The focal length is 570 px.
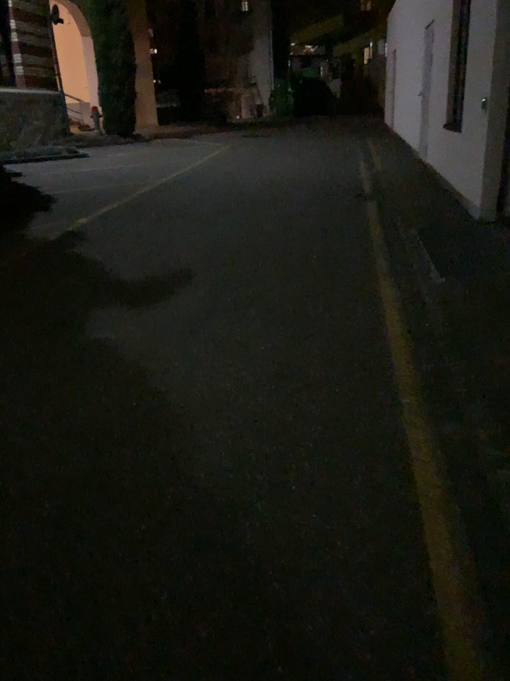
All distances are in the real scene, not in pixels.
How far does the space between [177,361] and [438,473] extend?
148 centimetres

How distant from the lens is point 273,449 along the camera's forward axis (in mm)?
2303

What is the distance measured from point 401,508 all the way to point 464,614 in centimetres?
44

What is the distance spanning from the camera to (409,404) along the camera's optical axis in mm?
2586

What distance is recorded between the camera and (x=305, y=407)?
8.51 ft

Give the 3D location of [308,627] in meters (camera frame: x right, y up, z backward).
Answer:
(0.15, -0.80, -1.54)

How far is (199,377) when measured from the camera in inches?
113

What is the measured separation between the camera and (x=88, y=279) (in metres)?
4.39

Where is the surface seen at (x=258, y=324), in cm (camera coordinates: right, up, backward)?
(2, 5, -347)

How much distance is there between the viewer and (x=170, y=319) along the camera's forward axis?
3600 mm

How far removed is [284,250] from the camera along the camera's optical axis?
488cm

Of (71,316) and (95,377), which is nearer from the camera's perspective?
(95,377)

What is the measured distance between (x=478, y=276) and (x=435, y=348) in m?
1.16

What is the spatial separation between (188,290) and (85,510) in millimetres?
2290

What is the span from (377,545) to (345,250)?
333 centimetres

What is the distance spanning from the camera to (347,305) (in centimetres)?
372

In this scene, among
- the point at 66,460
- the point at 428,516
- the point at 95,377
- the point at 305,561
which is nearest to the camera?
the point at 305,561

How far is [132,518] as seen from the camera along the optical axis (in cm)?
195

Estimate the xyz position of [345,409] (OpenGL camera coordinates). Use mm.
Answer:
(415, -347, -2568)

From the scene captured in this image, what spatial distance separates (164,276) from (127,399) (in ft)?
5.97

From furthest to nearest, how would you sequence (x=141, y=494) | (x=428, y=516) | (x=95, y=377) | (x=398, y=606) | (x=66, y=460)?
(x=95, y=377) → (x=66, y=460) → (x=141, y=494) → (x=428, y=516) → (x=398, y=606)

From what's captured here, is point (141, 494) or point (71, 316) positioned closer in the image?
point (141, 494)

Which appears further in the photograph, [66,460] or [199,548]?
[66,460]
